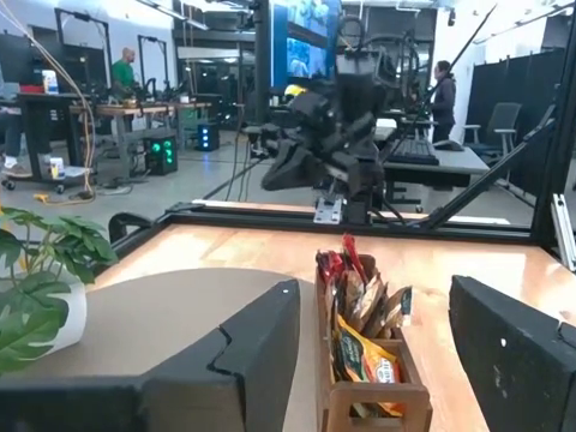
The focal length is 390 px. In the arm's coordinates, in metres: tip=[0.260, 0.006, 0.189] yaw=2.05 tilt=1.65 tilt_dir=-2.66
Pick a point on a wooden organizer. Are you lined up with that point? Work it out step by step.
Wooden organizer: pixel (371, 366)
Where the gripper would land, going straight down: below the picture
Offset right in the picture ≈ 0.025 m
Offset up in the picture ≈ 0.161 m
Picture right, in the arm's axes = (cos(yaw), sin(yaw)) = (cos(2.05), sin(2.05)) = (-0.461, 0.887)
Picture up, in the arm's axes = (-sin(yaw), cos(yaw)) = (-0.887, -0.461)
Move = offset right * picture right + offset up * picture up = 0.025 * (-0.461, 0.887) + 0.161 * (-0.887, -0.461) = (-0.154, -0.052) m
New position = tip + move = (0.260, 0.006) + (-0.154, -0.052) = (0.106, -0.046) m
Distance to move = sqrt((-0.154)^2 + (-0.052)^2) = 0.163 m
Lined up (within 0.02 m)? 0.163 >= 0.02, so no
